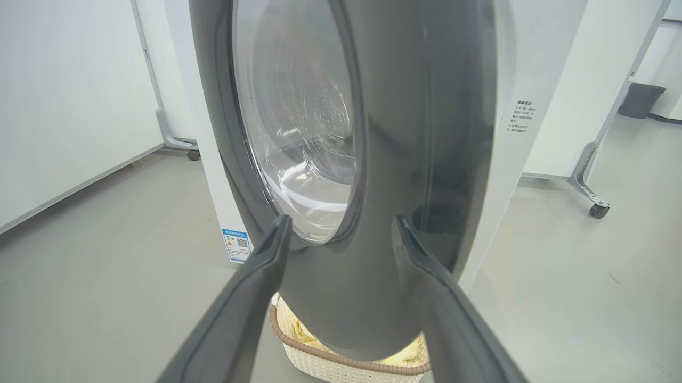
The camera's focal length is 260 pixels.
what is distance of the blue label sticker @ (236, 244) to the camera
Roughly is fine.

63 cm

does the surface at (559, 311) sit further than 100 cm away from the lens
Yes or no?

No

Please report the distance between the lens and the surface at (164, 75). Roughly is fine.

115 cm

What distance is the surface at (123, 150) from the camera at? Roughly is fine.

106 cm

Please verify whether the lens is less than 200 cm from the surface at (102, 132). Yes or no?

Yes

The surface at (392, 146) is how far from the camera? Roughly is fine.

13 cm

